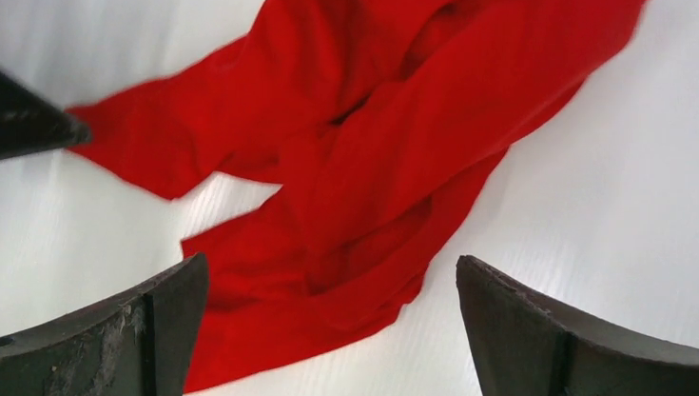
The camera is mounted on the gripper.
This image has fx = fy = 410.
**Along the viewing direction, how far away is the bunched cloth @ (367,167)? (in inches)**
Depth: 10.4 in.

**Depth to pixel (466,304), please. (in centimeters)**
It's roughly 13.6 cm from the lens.

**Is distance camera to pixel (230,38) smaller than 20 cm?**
No

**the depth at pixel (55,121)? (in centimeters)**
It's 26.3 cm away.

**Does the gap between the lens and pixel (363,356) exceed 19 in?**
No

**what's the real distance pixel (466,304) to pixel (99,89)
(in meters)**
I'd say 0.340 m.

